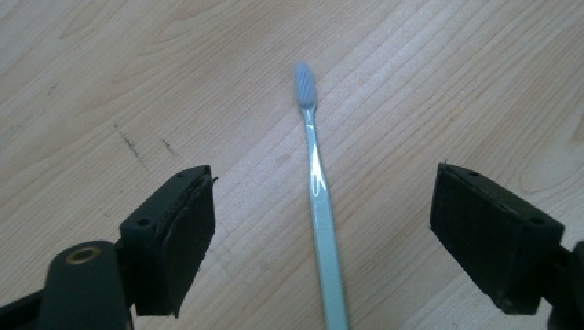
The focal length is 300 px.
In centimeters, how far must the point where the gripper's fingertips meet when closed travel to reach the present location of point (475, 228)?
5.3

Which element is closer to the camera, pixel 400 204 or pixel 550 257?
pixel 550 257

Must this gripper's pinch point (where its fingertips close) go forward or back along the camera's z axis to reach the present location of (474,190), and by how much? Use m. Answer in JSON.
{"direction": "back", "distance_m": 0.034}

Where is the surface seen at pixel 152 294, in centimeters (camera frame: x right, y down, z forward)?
(-3.2, 3.0, 6.8)

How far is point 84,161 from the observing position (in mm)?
207

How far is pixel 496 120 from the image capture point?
178 mm

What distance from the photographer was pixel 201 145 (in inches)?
7.82

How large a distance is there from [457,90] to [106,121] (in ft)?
0.765

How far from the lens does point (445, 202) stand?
0.301ft

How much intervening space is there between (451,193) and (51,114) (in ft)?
0.843

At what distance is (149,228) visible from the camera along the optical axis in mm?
63

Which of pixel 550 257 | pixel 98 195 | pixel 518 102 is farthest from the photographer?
pixel 98 195

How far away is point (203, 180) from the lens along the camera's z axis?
0.290 feet

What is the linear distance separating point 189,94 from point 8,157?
5.58 inches

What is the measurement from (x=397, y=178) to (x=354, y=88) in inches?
2.44

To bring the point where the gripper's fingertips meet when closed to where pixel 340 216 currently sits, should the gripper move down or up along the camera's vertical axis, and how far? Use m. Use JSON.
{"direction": "down", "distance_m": 0.024}

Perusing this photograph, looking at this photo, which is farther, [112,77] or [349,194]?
[112,77]

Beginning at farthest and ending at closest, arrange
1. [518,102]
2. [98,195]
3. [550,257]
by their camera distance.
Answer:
[98,195]
[518,102]
[550,257]

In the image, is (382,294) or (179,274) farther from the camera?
(382,294)

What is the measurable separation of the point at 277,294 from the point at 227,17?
0.186m

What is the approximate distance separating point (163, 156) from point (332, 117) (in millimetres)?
116

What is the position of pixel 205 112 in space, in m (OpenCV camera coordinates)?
(-0.058, -0.036, 0.200)

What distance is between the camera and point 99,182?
20.5 cm

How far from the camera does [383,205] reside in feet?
0.596

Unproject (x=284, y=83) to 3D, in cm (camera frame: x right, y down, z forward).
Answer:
(-0.5, -5.4, 19.5)

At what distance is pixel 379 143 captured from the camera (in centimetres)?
18.5

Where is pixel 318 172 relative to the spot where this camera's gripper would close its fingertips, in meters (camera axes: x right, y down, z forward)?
(0.007, -0.003, 0.071)
